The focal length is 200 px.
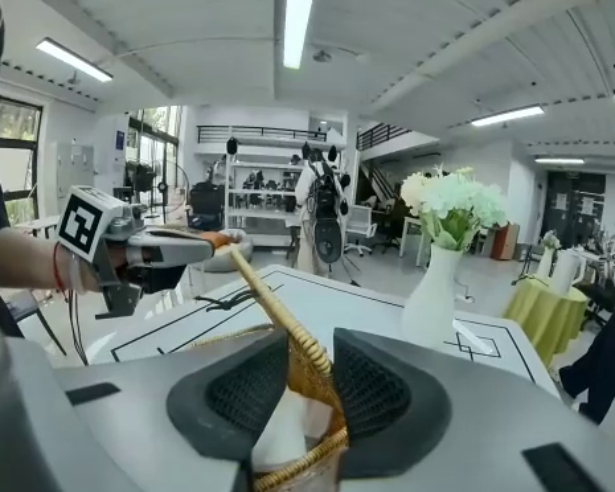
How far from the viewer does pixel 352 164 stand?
11.487 ft

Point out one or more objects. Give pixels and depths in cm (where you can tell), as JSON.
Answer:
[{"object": "raised lid", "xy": [290, 323]}, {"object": "vase", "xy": [430, 288], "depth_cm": 32.9}]

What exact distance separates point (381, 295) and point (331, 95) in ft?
12.99

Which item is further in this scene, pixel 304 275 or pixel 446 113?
pixel 446 113

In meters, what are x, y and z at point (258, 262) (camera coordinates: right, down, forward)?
(-0.729, 0.251, 2.929)

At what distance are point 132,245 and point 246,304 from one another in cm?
33.2

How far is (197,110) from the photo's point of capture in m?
6.53

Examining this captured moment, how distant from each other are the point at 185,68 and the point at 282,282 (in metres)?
3.66

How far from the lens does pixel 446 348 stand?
1.117ft

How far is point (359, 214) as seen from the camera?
339.0 centimetres

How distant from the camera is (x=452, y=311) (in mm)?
325

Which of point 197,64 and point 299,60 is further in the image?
point 197,64

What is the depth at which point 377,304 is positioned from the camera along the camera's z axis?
1.687ft

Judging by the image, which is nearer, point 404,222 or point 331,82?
point 331,82

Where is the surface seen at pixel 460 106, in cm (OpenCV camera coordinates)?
(276.6, -246.6, 253.6)

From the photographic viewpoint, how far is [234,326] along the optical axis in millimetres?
399

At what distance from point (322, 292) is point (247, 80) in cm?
367.6

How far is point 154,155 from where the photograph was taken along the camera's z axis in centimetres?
531.1
